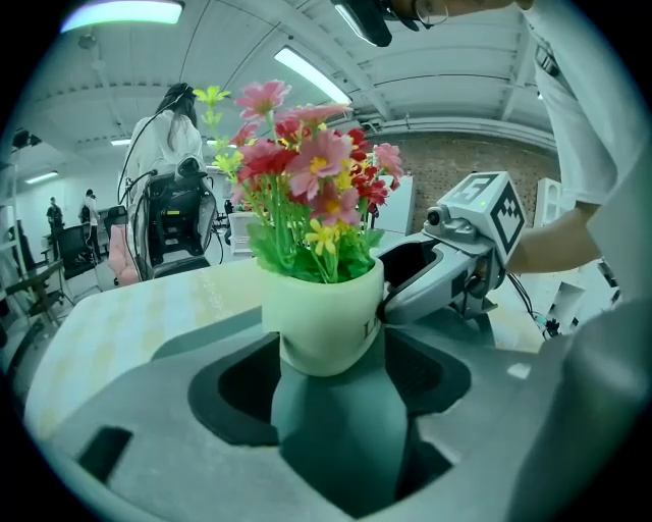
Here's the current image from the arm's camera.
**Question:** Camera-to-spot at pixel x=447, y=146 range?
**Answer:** approximately 1.87 meters

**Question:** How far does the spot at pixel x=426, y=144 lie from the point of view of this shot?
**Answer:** approximately 2.08 meters

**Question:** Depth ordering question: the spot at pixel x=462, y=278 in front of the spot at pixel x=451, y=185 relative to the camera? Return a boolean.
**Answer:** true

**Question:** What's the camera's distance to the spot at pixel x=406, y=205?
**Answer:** approximately 2.07 meters

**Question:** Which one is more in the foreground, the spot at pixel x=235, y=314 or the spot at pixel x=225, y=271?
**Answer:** the spot at pixel x=235, y=314

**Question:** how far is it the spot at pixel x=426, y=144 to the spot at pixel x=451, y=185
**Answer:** approximately 0.86 meters

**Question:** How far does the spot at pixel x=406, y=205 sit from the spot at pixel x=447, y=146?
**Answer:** approximately 1.43 meters

